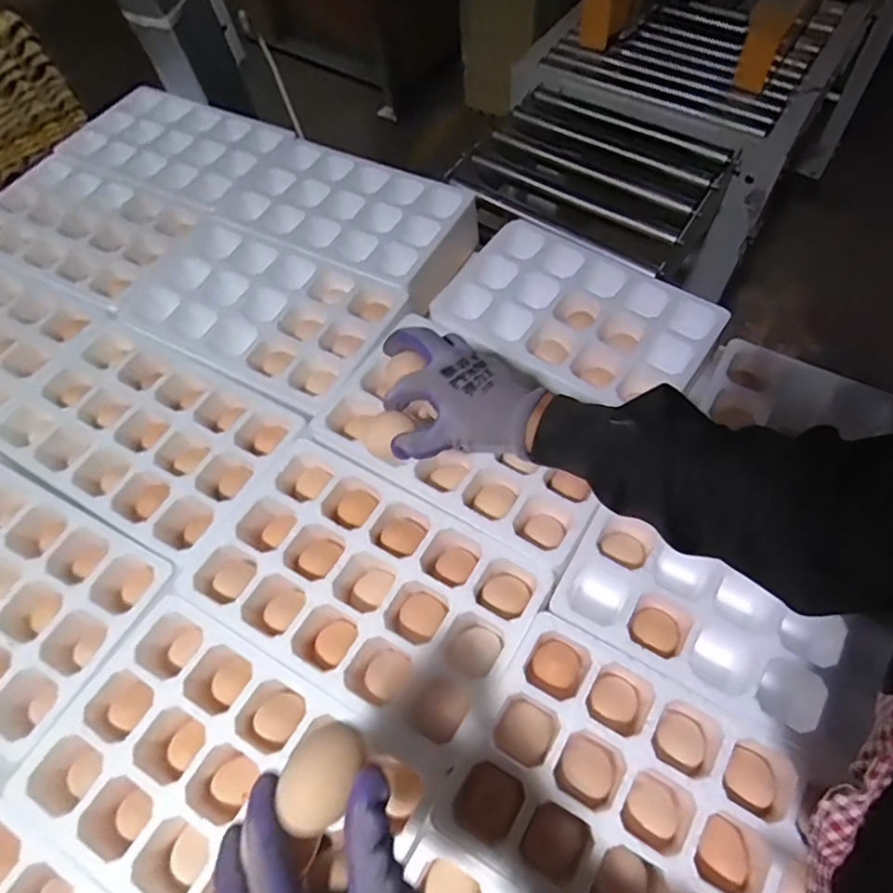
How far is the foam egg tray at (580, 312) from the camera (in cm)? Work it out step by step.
Opposite edges: (461, 268), (696, 375)
Physical span ≈ 29.8 cm
Span in the image = √((696 - 461)² + (375 - 268)²) = 258 px
Focal length ≈ 550 px
Depth = focal length · physical span / span in the image = 550 · 29.8 / 258 = 63.5 cm
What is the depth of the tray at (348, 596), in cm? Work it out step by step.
Opposite edges: (205, 534), (501, 706)
Physical span ≈ 31.4 cm
Span in the image = √((501 - 205)² + (706 - 534)²) = 342 px
Depth = focal length · physical span / span in the image = 550 · 31.4 / 342 = 50.5 cm
